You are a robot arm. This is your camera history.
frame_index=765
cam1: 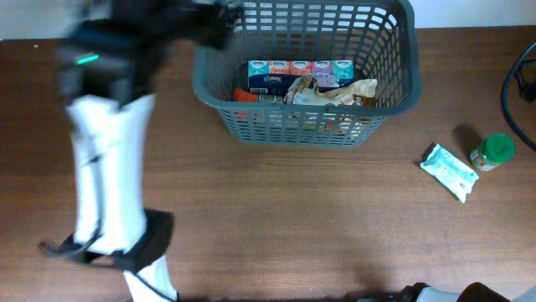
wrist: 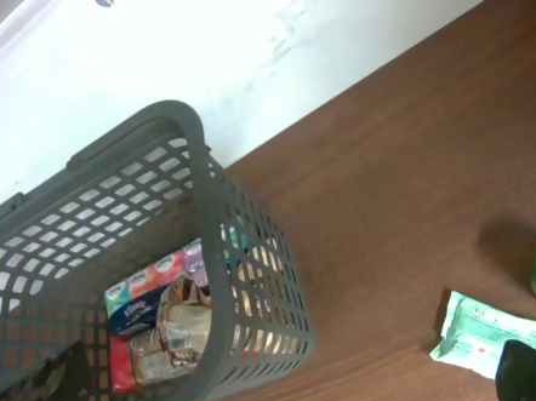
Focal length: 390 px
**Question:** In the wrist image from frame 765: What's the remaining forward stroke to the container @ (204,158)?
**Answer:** 27.3 cm along the approach axis.

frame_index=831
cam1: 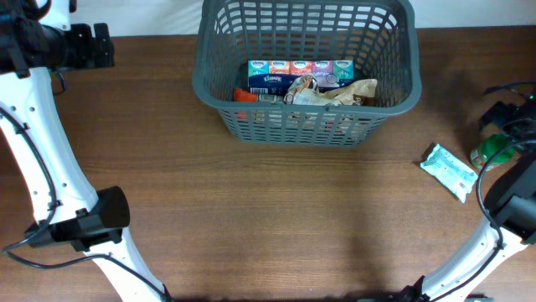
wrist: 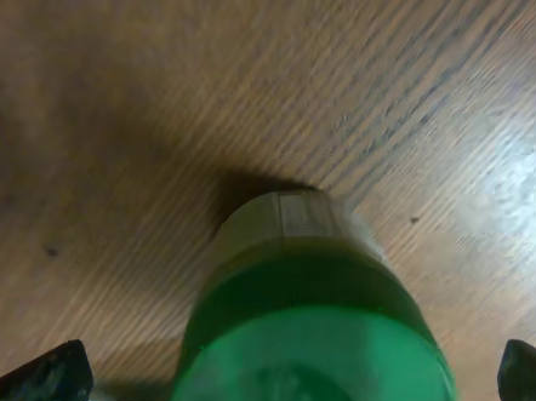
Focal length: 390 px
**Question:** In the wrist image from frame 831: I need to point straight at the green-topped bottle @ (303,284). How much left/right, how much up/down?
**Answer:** Translate 0.2 cm to the right and 2.4 cm up.

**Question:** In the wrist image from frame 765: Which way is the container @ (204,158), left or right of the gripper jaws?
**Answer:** Hmm, left.

